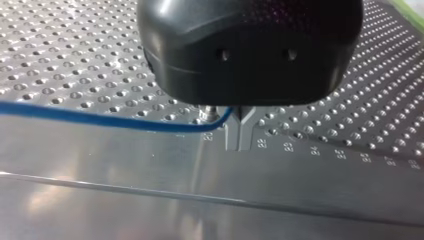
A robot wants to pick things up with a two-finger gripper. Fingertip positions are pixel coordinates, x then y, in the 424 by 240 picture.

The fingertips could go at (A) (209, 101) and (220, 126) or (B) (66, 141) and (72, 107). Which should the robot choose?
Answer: B

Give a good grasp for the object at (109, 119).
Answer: [[111, 145], [119, 106]]

